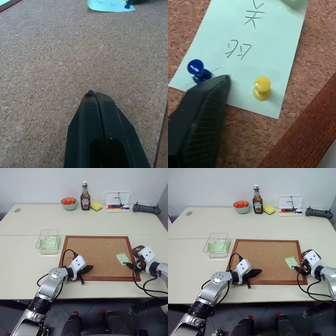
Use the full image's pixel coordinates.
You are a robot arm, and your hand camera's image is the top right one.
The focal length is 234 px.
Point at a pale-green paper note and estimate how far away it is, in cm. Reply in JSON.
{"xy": [248, 28], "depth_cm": 12.5}
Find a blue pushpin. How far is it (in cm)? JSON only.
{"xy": [197, 70], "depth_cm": 9.9}
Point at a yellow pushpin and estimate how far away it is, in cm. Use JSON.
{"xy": [262, 88], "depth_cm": 9.9}
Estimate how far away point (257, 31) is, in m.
0.125
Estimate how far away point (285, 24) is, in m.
0.130
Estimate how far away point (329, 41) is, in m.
0.130
